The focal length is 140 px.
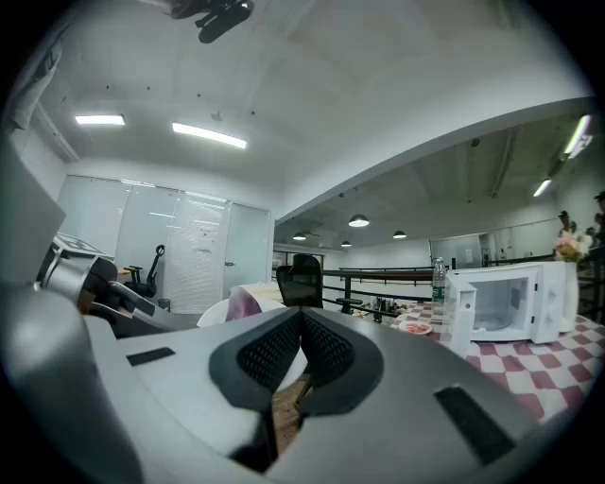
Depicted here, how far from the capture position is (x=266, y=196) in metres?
3.264

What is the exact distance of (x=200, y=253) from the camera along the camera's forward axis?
2417 mm

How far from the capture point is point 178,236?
2.185m

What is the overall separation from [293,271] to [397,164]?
1.563m

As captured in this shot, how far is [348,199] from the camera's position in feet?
13.114

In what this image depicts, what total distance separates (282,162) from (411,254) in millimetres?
5235

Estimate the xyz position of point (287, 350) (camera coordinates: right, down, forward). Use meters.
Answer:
(-0.012, 0.077, 0.086)

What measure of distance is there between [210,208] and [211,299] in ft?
5.974

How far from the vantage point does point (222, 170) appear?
270.9 centimetres

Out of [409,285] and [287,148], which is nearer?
[287,148]

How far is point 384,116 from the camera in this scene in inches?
50.88

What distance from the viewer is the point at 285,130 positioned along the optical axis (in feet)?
7.418

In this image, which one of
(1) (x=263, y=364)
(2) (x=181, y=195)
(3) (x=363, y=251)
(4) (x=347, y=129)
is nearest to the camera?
(1) (x=263, y=364)

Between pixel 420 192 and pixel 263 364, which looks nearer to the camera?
pixel 263 364

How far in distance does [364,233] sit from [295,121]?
4829 millimetres

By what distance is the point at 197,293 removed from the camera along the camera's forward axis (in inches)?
89.37

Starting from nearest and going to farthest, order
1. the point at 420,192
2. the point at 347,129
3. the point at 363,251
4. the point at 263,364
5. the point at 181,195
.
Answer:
the point at 263,364, the point at 347,129, the point at 181,195, the point at 420,192, the point at 363,251

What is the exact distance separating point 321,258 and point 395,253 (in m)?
3.062

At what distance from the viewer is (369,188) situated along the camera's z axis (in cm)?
341.4

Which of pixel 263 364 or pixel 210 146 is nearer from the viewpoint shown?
pixel 263 364

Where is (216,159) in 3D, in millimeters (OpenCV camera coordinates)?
(-1919, -1764, 2578)

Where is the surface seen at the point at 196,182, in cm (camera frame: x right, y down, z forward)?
(-220.0, -117.0, 239.0)

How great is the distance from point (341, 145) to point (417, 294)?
506.3 cm
